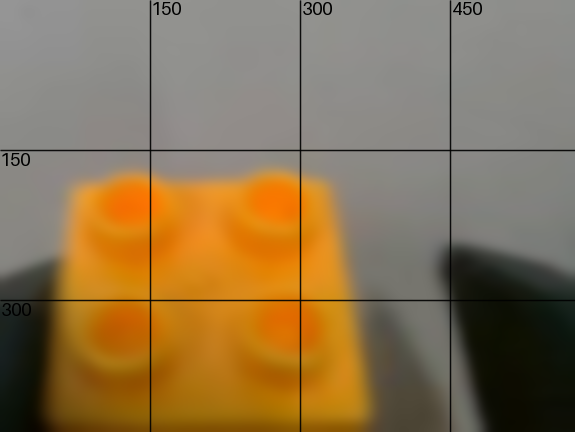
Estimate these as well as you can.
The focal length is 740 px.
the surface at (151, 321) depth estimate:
77mm
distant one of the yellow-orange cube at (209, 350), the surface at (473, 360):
The surface at (473, 360)
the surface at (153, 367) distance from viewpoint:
74mm
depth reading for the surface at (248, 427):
74mm
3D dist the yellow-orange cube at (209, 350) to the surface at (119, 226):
19mm
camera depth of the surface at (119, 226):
86mm
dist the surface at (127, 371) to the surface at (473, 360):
50mm
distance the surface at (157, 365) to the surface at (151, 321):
5mm
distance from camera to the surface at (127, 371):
72mm
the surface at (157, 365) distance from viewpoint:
74mm
